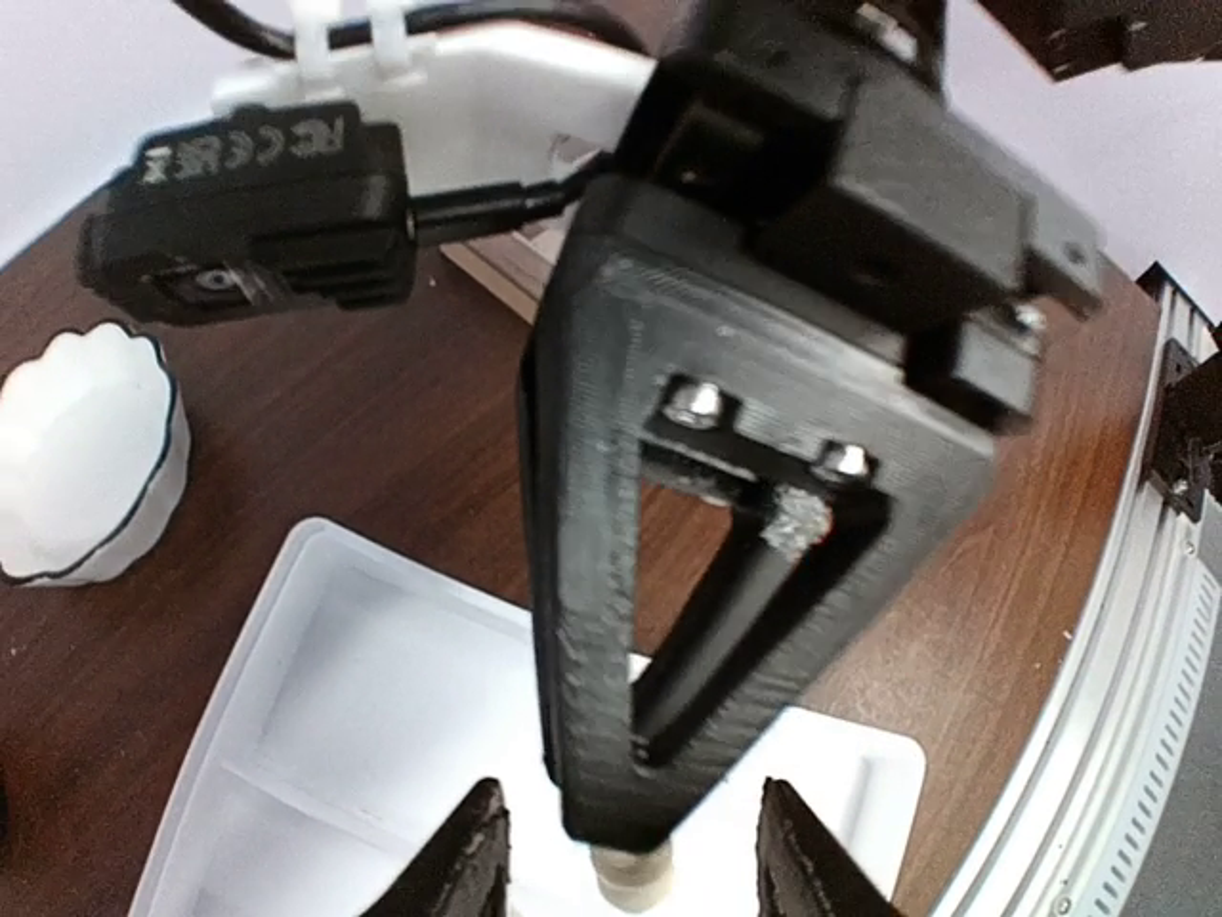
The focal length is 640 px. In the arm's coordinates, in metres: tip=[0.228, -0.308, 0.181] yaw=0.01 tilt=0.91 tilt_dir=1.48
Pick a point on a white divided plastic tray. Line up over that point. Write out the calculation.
White divided plastic tray: at (375, 688)
Going straight down, the gripper lands at: (634, 811)
Offset right in the picture ≈ -0.087 m
Offset up in the picture ≈ 0.039 m
Picture right, in the arm's axes = (cos(yaw), sin(yaw)) = (cos(0.01), sin(0.01)) = (1.000, 0.010)
Picture up, in the arm's axes = (-sin(yaw), cos(yaw)) = (-0.010, 1.000)
Move = offset right * picture right + offset up * picture up = -0.087 * (1.000, 0.010) + 0.039 * (-0.010, 1.000) = (-0.087, 0.038) m
Target = tip + move = (0.228, -0.308) + (-0.087, 0.038) = (0.141, -0.270) m
Length of the move = sqrt((-0.087)^2 + 0.038^2) = 0.095 m
Lined up before moving (within 0.02 m)? 0.095 >= 0.02, so no
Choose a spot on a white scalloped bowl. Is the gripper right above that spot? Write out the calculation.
White scalloped bowl: at (96, 438)
Going straight down, the gripper lands at: (634, 811)
Offset right in the picture ≈ -0.268 m
Offset up in the picture ≈ 0.141 m
Picture right, in the arm's axes = (cos(yaw), sin(yaw)) = (cos(0.01), sin(0.01)) = (1.000, 0.010)
Picture up, in the arm's axes = (-sin(yaw), cos(yaw)) = (-0.010, 1.000)
Move = offset right * picture right + offset up * picture up = -0.268 * (1.000, 0.010) + 0.141 * (-0.010, 1.000) = (-0.269, 0.138) m
Target = tip + move = (0.228, -0.308) + (-0.269, 0.138) = (-0.041, -0.170) m
Length of the move = sqrt((-0.269)^2 + 0.138^2) = 0.302 m
Lined up (within 0.02 m)? 0.302 >= 0.02, so no
